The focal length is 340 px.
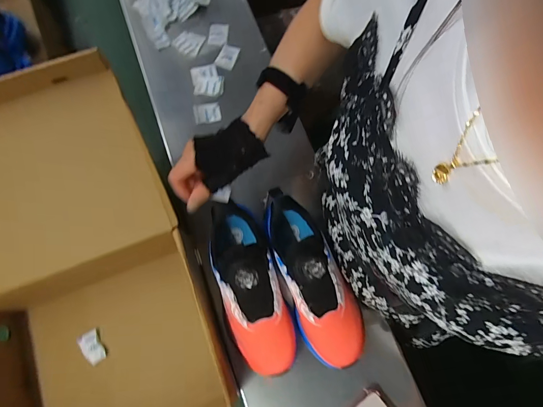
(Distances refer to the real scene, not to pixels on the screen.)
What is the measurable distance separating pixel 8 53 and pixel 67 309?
1.231 ft

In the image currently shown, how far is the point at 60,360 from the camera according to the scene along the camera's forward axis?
521 millimetres

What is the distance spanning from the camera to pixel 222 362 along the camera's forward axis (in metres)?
0.443

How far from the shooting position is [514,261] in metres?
0.194

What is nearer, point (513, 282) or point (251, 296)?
point (513, 282)

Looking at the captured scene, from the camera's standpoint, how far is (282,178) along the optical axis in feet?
2.160

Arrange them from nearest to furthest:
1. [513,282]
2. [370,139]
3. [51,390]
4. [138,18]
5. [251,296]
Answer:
[513,282] < [370,139] < [251,296] < [51,390] < [138,18]

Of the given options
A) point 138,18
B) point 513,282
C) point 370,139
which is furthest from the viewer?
point 138,18

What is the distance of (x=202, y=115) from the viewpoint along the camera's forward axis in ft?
1.975

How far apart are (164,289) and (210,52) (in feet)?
1.409

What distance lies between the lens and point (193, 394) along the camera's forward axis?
50.7 cm

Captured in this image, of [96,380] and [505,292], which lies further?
[96,380]

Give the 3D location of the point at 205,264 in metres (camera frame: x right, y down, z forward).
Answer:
(-0.104, 0.097, 0.547)

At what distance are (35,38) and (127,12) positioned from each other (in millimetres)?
187

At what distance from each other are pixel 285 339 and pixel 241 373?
104 mm

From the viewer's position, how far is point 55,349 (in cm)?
52.6

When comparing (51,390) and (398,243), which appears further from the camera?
(51,390)

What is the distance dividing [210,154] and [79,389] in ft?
1.325

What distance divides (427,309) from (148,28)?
644 mm

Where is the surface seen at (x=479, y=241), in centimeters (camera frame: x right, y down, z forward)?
(12.5, 2.3, 20.4)

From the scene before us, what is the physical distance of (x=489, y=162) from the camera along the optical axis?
0.174 m

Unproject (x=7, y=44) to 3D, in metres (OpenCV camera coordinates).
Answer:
(-0.348, -0.211, 0.459)

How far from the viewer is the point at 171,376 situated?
52.0 cm
